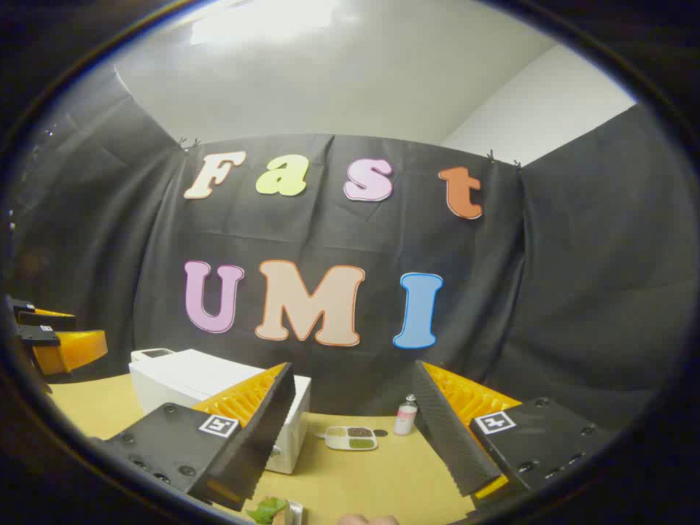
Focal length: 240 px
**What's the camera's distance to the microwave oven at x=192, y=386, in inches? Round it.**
15 in

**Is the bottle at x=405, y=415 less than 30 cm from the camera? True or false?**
false

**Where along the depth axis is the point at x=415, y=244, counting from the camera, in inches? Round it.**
34 in

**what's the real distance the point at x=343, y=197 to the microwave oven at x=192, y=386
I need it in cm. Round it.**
87 cm

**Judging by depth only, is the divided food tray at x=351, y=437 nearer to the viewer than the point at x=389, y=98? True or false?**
true

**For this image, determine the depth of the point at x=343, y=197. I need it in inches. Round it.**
35 in

